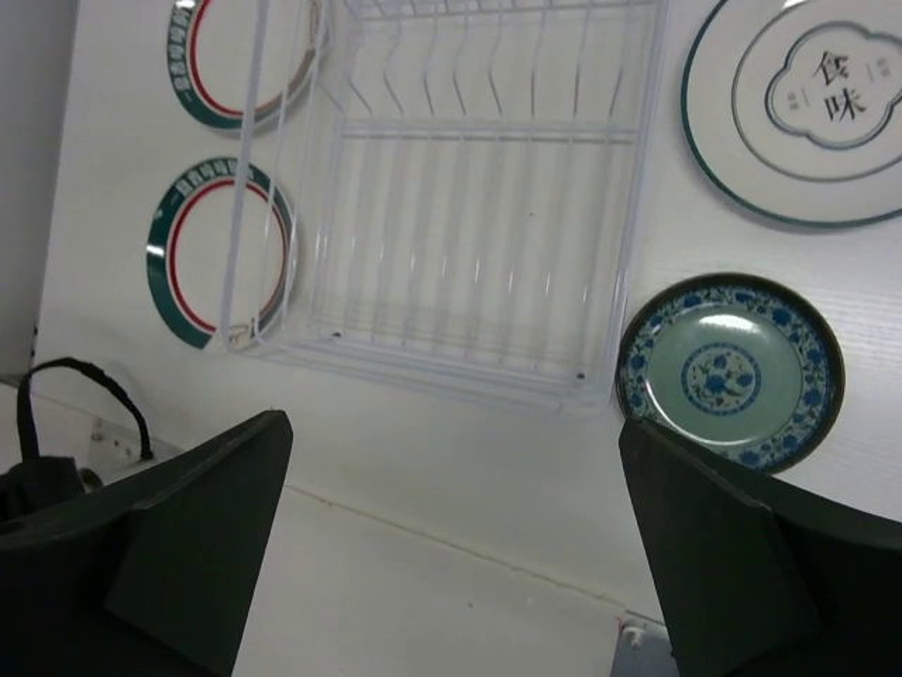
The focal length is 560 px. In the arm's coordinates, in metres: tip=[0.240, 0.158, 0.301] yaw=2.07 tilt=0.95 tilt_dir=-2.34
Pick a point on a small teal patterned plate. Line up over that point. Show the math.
Small teal patterned plate: at (730, 360)
Spot straight below the gripper: (607, 382)
Gap right in the picture ~ 0.090 m
Gap up in the picture ~ 0.017 m
Picture right, in the arm's axes = (cos(yaw), sin(yaw)) = (cos(2.07), sin(2.07)) = (-0.479, 0.878)
Picture up, in the arm's axes = (-sin(yaw), cos(yaw)) = (-0.878, -0.479)
Move = gap right * picture right + gap up * picture up = 0.090 * (-0.479, 0.878) + 0.017 * (-0.878, -0.479) = (-0.058, 0.071) m
Target = tip + move = (0.240, 0.158) + (-0.058, 0.071) = (0.182, 0.229) m
Length of the move = sqrt((-0.058)**2 + 0.071**2) = 0.092 m
Lined up already (within 0.02 m)? 0.092 >= 0.02, so no
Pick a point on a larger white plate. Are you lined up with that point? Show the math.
Larger white plate: at (794, 81)
Spot straight below the gripper: (607, 382)
Gap right in the picture ~ 0.137 m
Gap up in the picture ~ 0.217 m
Picture right, in the arm's axes = (cos(yaw), sin(yaw)) = (cos(2.07), sin(2.07)) = (-0.479, 0.878)
Picture up, in the arm's axes = (-sin(yaw), cos(yaw)) = (-0.878, -0.479)
Move = gap right * picture right + gap up * picture up = 0.137 * (-0.479, 0.878) + 0.217 * (-0.878, -0.479) = (-0.256, 0.016) m
Target = tip + move = (0.240, 0.158) + (-0.256, 0.016) = (-0.016, 0.174) m
Length of the move = sqrt((-0.256)**2 + 0.016**2) = 0.256 m
Lined up (within 0.02 m)? 0.256 >= 0.02, so no
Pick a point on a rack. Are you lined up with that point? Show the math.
Rack: at (458, 151)
Spot straight below the gripper: (607, 382)
Gap right in the picture ~ -0.123 m
Gap up in the picture ~ 0.203 m
Picture right, in the arm's axes = (cos(yaw), sin(yaw)) = (cos(2.07), sin(2.07)) = (-0.479, 0.878)
Picture up, in the arm's axes = (-sin(yaw), cos(yaw)) = (-0.878, -0.479)
Move = gap right * picture right + gap up * picture up = -0.123 * (-0.479, 0.878) + 0.203 * (-0.878, -0.479) = (-0.119, -0.205) m
Target = tip + move = (0.240, 0.158) + (-0.119, -0.205) = (0.121, -0.047) m
Length of the move = sqrt((-0.119)**2 + (-0.205)**2) = 0.237 m
Lined up (within 0.02 m)? 0.237 >= 0.02, so no
